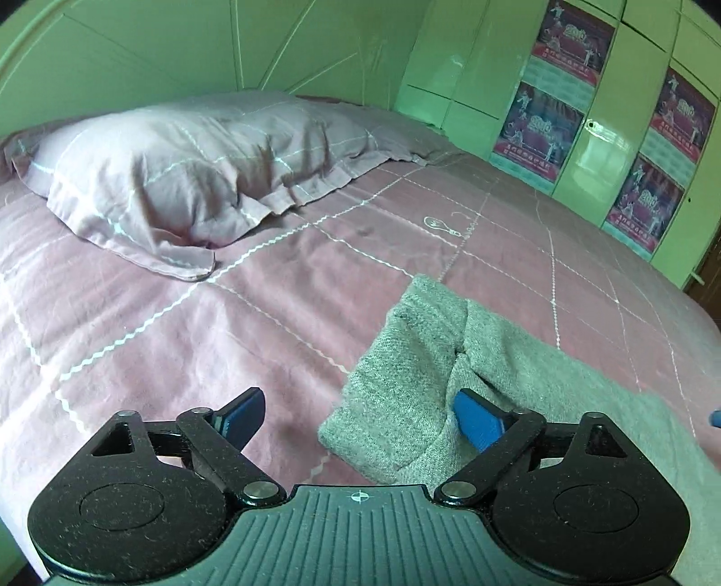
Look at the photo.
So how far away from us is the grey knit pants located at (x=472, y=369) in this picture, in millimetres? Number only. 174
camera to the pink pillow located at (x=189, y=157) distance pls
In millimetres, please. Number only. 249
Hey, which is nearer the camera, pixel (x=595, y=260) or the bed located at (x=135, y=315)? bed located at (x=135, y=315)
